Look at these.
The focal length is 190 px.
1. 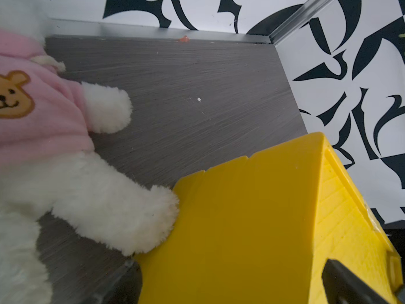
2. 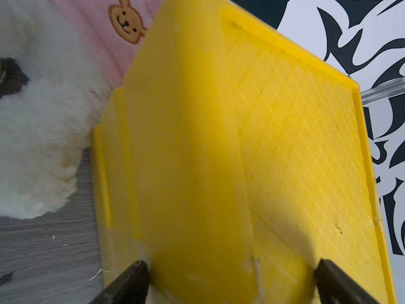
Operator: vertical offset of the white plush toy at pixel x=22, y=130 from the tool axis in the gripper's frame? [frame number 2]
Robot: 44 millimeters up
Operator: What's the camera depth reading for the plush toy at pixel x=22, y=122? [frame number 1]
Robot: 138 millimeters
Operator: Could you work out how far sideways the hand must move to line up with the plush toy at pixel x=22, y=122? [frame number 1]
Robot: 148 millimeters left
